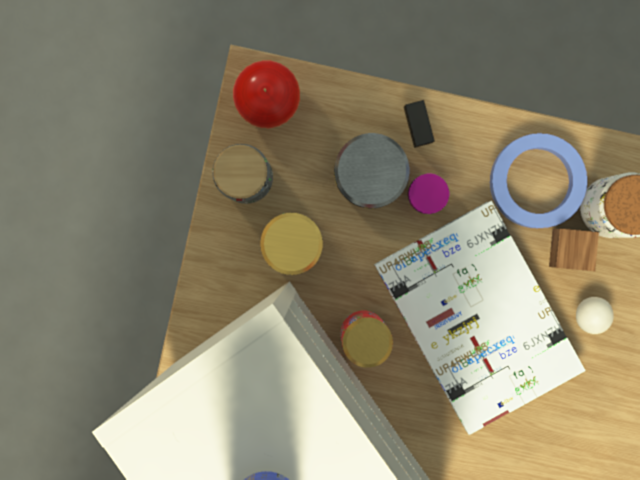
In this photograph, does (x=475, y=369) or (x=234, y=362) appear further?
(x=475, y=369)

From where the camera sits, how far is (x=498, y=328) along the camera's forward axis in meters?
1.379

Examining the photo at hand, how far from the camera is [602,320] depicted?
1374 mm

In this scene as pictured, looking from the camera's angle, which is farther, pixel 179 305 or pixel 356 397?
pixel 179 305

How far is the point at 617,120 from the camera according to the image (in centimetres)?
235.9

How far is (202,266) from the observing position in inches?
55.71

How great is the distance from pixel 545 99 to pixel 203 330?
1.166 metres

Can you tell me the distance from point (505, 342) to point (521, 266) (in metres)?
0.088

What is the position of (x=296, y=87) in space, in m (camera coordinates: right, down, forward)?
(-0.026, -0.170, 1.365)

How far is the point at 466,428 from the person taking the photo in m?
1.380

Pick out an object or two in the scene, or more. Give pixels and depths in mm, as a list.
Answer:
- block (419, 123): 1385 mm
- cylinder (428, 194): 1391 mm

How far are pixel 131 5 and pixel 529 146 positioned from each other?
3.911 ft

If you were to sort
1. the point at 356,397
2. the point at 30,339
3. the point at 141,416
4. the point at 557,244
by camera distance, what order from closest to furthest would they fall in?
the point at 141,416
the point at 356,397
the point at 557,244
the point at 30,339

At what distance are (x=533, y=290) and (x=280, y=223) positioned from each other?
305mm

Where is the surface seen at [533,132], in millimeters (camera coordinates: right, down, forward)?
(247, -125, 1415)

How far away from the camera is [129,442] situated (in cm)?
91.3

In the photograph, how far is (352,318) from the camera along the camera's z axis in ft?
4.379

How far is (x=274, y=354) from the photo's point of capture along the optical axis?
913 millimetres
